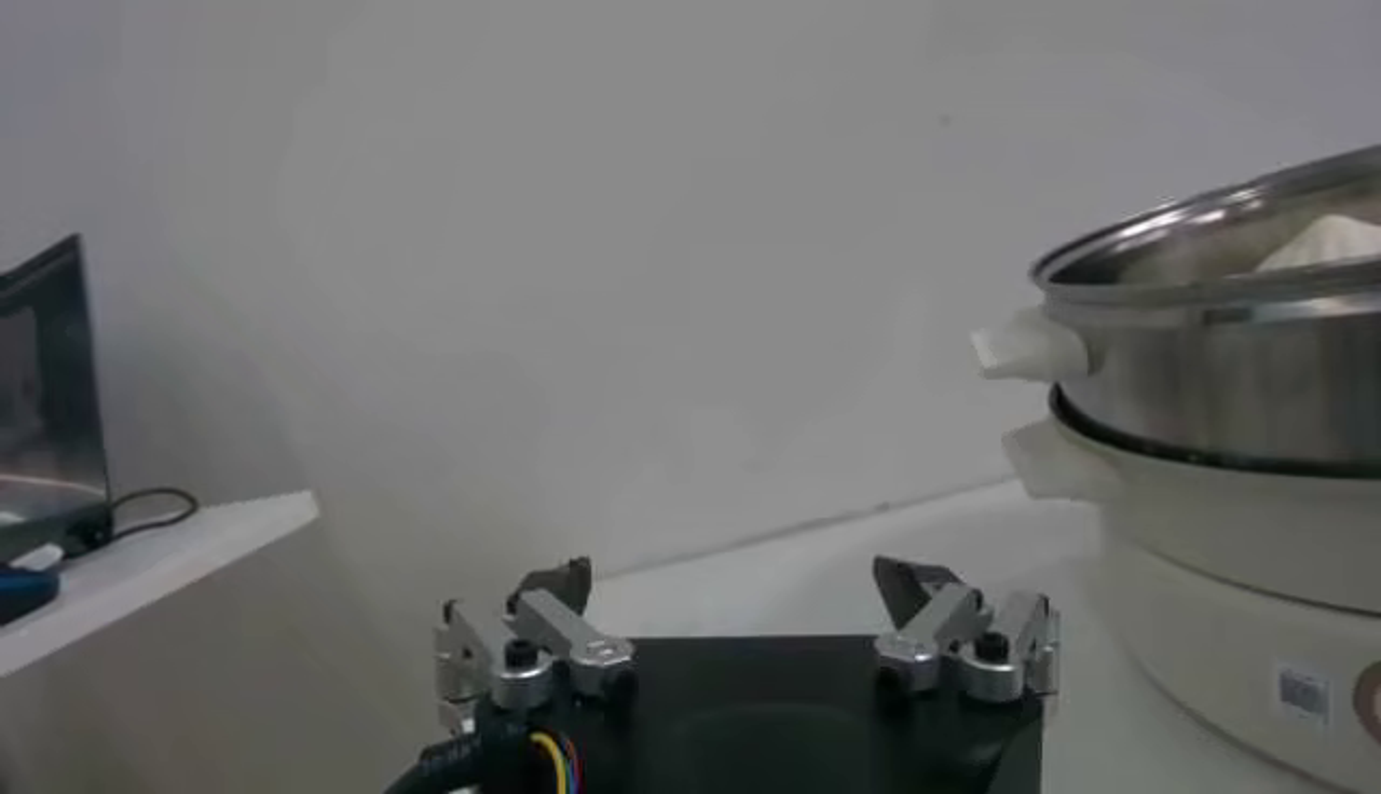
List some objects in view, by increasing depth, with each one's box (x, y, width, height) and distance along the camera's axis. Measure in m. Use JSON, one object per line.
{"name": "white electric steamer pot", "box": [973, 147, 408, 645], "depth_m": 0.260}
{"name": "dark blue object", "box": [0, 565, 60, 61], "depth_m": 0.376}
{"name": "black cable", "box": [63, 488, 138, 71], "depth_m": 0.532}
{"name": "black monitor", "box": [0, 235, 108, 326], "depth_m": 0.630}

